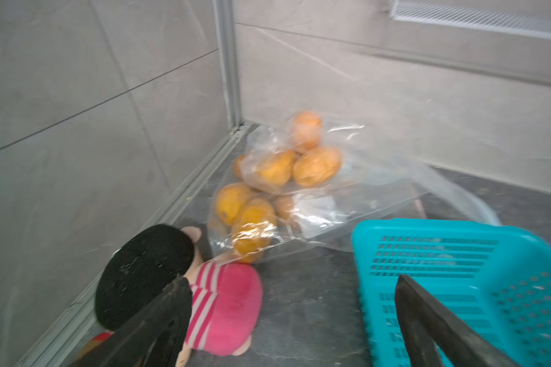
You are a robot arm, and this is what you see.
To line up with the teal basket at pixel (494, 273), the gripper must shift right.
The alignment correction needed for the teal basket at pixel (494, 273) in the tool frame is 29.2 cm to the right and 16.5 cm down.
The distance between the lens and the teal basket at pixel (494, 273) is 29.8 cm.
